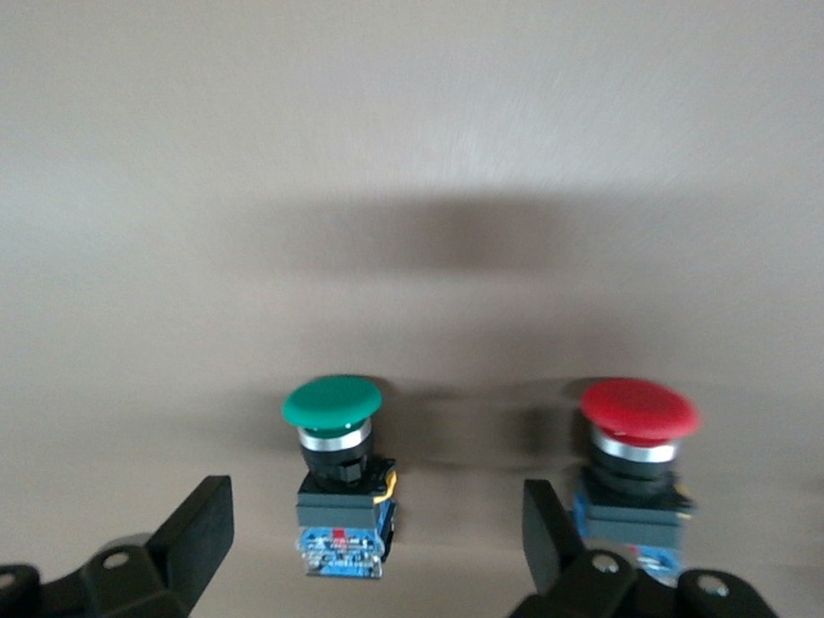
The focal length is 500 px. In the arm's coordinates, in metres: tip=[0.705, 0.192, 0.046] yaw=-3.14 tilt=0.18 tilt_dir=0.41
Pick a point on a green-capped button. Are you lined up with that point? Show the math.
Green-capped button: at (336, 471)
Where the gripper would land: (410, 424)
Error right in the image ≈ -0.024 m
Error up in the image ≈ -0.009 m
Image right, in the arm's axes = (cos(yaw), sin(yaw)) = (cos(-3.14), sin(-3.14)) = (-1.000, -0.002)
Image up, in the arm's axes = (-sin(yaw), cos(yaw)) = (0.002, -1.000)
Move = error right · image right + error up · image up = -0.024 · (-1.000, -0.002) + (-0.009) · (0.002, -1.000) = (0.024, 0.009) m
Goal = tip + move = (0.705, 0.192) + (0.024, 0.009) = (0.729, 0.201) m
Length of the move = √(0.024² + 0.009²) = 0.026 m
Lined up (within 0.02 m)? 0.026 ≥ 0.02, so no
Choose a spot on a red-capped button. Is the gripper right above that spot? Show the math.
Red-capped button: at (637, 439)
Where the gripper would land: (410, 424)
Error right in the image ≈ 0.086 m
Error up in the image ≈ 0.011 m, after correcting for the viewing angle (in raw pixels, the point is below the landing spot)
Image right, in the arm's axes = (cos(yaw), sin(yaw)) = (cos(-3.14), sin(-3.14)) = (-1.000, -0.002)
Image up, in the arm's axes = (-sin(yaw), cos(yaw)) = (0.002, -1.000)
Move = error right · image right + error up · image up = 0.086 · (-1.000, -0.002) + 0.011 · (0.002, -1.000) = (-0.086, -0.011) m
Goal = tip + move = (0.705, 0.192) + (-0.086, -0.011) = (0.619, 0.181) m
Length of the move = √((-0.086)² + (-0.011)²) = 0.087 m
Lined up (within 0.02 m)? 0.087 ≥ 0.02, so no
